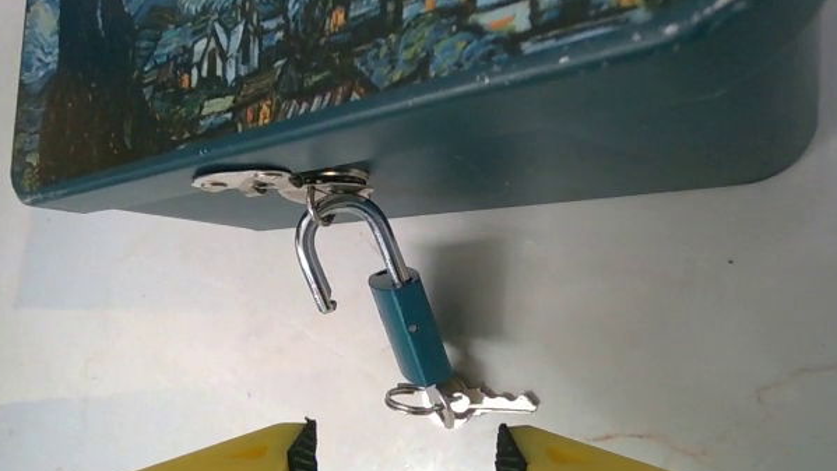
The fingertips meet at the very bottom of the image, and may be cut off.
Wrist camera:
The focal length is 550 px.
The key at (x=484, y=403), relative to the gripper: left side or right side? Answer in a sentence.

Relative to the end effector, the key at (x=484, y=403) falls on the right.

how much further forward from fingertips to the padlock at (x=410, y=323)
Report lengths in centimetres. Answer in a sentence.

The axial distance from the jaws to the padlock at (x=410, y=323) is 3.0 centimetres.

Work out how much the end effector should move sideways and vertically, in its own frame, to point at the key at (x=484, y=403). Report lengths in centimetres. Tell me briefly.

Move 1.9 centimetres to the right and 2.1 centimetres down.

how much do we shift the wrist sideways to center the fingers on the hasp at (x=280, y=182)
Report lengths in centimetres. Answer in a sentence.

Relative to the jaws, the side-to-side position of the hasp at (x=280, y=182) is 2.3 centimetres to the left.

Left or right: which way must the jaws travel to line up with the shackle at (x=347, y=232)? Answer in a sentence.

Aligning the TCP with the shackle at (x=347, y=232) requires a shift to the left.

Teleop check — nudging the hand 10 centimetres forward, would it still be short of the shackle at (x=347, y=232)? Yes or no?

no

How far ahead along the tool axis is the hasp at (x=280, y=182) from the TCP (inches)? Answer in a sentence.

Looking down the gripper's axis, the fingertips are behind the hasp at (x=280, y=182) by 1.0 inches.

